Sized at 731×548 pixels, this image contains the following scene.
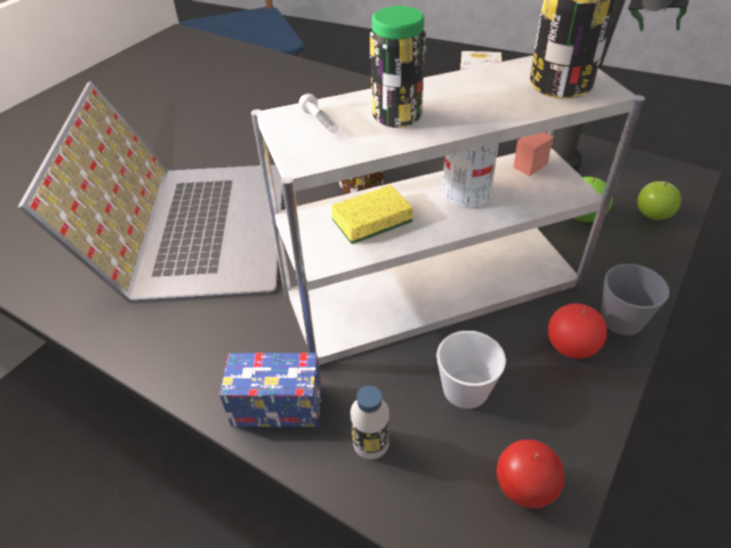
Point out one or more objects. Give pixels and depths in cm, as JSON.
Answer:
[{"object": "cup", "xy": [470, 367], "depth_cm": 86.0}, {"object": "jar", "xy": [398, 65], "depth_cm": 64.9}, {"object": "box", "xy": [272, 389], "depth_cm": 76.6}, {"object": "bolt", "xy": [311, 107], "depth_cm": 71.9}]

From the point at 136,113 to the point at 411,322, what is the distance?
913 mm

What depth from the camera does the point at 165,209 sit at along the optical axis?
3.731 ft

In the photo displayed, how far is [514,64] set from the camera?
0.816 m

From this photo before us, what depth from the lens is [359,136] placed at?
700 mm

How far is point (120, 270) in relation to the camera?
977mm

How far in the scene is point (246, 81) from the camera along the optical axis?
1.512m

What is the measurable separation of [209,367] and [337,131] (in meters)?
0.409

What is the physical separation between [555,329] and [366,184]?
0.471 m

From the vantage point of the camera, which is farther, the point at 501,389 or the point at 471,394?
the point at 501,389

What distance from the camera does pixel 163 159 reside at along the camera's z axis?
127.8cm

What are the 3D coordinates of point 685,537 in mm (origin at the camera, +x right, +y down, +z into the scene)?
(725, 595, 1349)

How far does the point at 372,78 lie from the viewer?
0.681 m

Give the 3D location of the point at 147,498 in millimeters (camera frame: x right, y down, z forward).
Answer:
(-528, 545, 1448)

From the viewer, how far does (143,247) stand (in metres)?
1.057

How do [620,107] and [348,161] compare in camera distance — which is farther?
[620,107]

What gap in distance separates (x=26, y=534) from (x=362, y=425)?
1.119 metres

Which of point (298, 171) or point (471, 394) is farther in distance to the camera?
point (471, 394)
